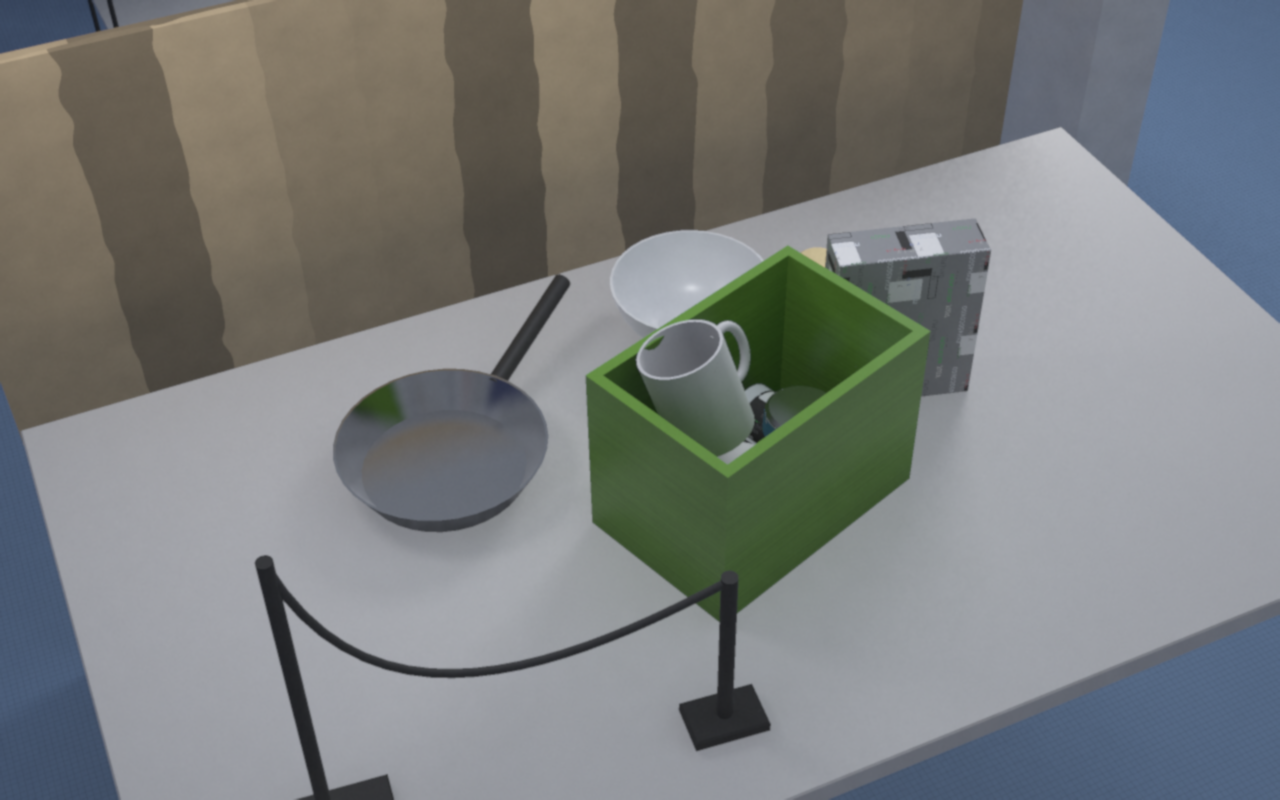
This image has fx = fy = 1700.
Comparing how far the pan at <447, 439> and the mug at <702, 391> are from the camera, the nearer is the mug.
The distance from the camera to the spot at <879, 495> is 187 cm.
Measured point to point, the pan at <447, 439> and the spot at <6, 260> are 56 cm apart.
Between the spot at <6, 260> and the spot at <168, 690>, the lens is nearest to the spot at <168, 690>.
The spot at <684, 222> is at a depth of 241 cm.
The estimated depth of the spot at <903, 408> from the camera is 180 cm.
The distance between the lens and the spot at <822, 499> is 178 cm.
From the mug at <702, 391> to the spot at <684, 222> it is 76 cm.
